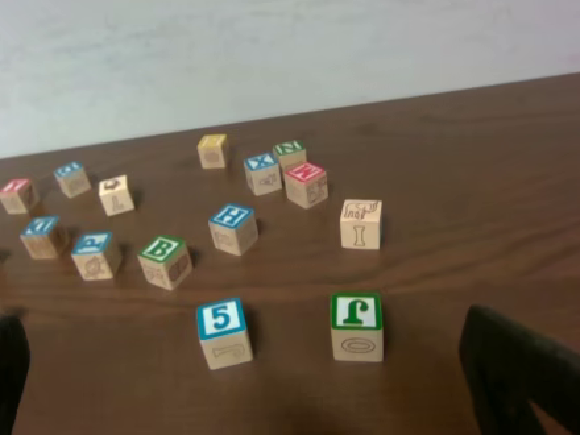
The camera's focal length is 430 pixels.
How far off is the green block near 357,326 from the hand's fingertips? Around 17.9 cm
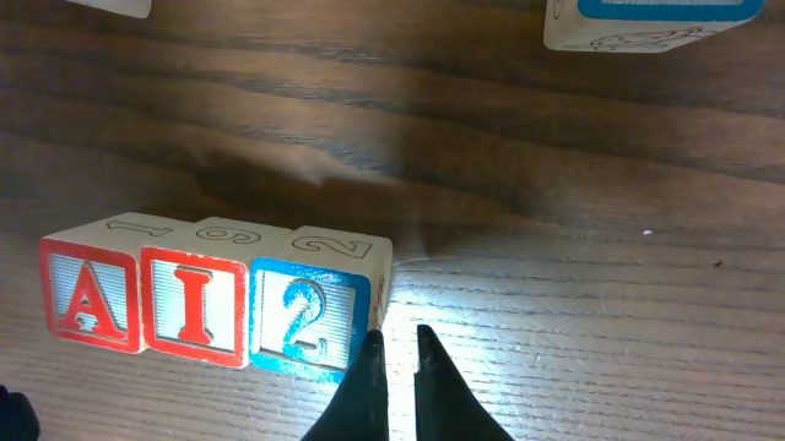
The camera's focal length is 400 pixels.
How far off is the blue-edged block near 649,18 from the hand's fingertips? Around 8.8 cm
